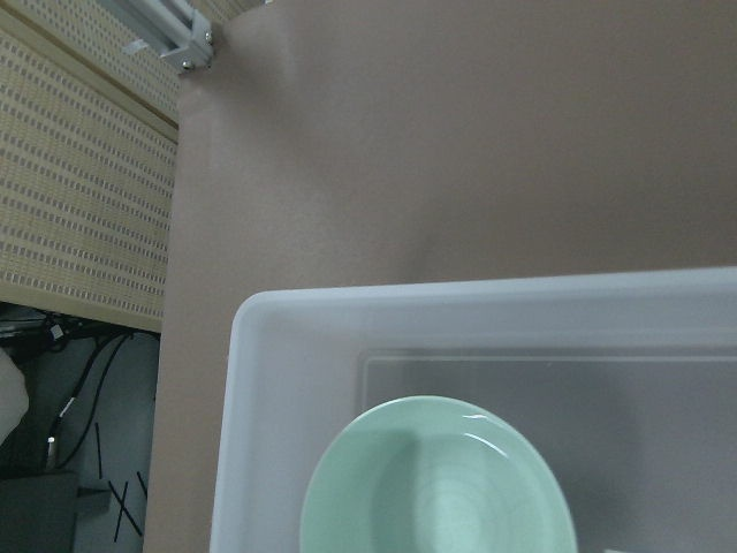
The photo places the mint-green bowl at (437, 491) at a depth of 27.0 centimeters.
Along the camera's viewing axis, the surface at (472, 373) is 27.3 centimeters out.
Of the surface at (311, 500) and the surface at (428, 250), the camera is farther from the surface at (428, 250).
